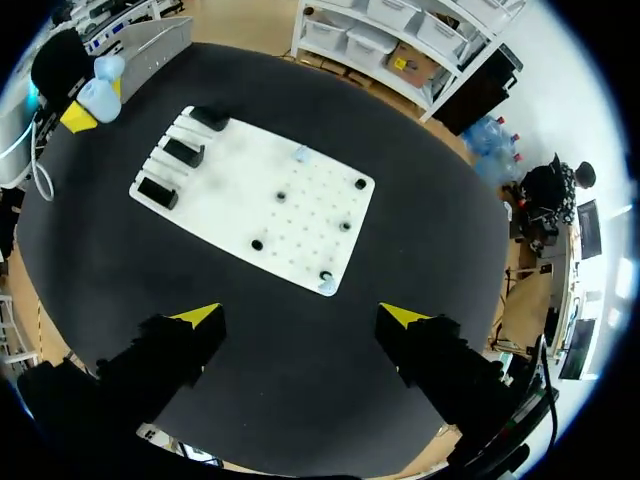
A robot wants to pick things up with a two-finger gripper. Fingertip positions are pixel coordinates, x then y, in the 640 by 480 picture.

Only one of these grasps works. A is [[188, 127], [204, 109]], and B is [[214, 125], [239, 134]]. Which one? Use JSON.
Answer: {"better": "A", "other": "finger_hits_object"}

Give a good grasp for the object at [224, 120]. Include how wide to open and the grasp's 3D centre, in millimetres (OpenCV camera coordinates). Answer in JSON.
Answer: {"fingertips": [[210, 103], [210, 144]], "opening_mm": 77, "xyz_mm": [-129, -147, 232]}

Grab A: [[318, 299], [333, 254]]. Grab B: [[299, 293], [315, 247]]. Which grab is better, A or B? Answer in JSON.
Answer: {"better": "A", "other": "misses"}

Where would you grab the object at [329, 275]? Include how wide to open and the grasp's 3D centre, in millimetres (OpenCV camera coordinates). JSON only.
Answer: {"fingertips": [[317, 289], [337, 268]], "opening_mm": 32, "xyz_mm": [22, 50, 227]}

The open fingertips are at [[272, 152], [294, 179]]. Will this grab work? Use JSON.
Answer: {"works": false, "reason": "misses"}

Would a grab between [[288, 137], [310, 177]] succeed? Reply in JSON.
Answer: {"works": true}

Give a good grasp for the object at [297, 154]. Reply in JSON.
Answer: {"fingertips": [[287, 151], [315, 159]]}

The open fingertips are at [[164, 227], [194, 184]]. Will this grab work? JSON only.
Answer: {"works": true}

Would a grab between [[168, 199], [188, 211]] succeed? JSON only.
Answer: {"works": true}

